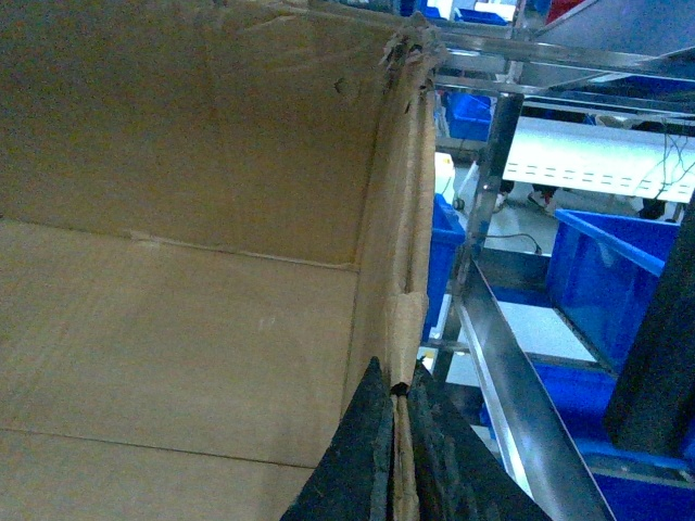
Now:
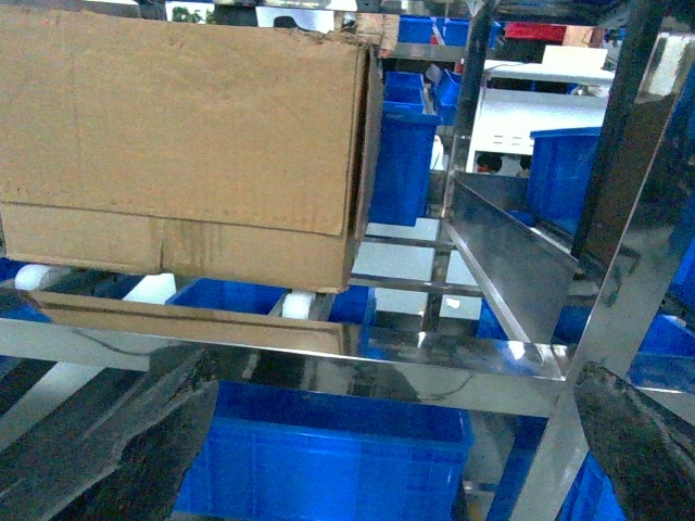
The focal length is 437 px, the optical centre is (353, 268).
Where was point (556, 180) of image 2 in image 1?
[582, 277]
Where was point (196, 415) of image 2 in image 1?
on the gripper
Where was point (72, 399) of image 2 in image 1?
hidden
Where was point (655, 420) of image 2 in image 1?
on the gripper
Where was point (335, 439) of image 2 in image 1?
out of view
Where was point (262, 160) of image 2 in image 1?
[254, 420]
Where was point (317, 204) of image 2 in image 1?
hidden
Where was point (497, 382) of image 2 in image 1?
out of view
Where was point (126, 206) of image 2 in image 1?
hidden
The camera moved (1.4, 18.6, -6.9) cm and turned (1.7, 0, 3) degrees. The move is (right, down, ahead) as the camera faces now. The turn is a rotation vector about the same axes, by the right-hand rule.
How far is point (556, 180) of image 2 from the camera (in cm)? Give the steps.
Match in image 1: (582, 277)
Lens distortion: small
Corrected for the turn = (582, 277) rotated by (-1.7, 0, -3) degrees = (583, 278)
Disparity in y = 278 - 180 = 98 px
Pixels from centre = 278 - 268 = 10 px
Depth = (focal length × move down - pixels from centre × move ahead) / disparity = (437 × 18.6 - 10 × (-6.9)) / 98 = (8128.2 - (-69)) / 98 = 8197.2 / 98 = 83.6 cm
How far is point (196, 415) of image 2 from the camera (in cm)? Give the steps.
Match in image 1: it moves with the camera, so can't triangulate
Depth by eye ≈ 8.8 cm
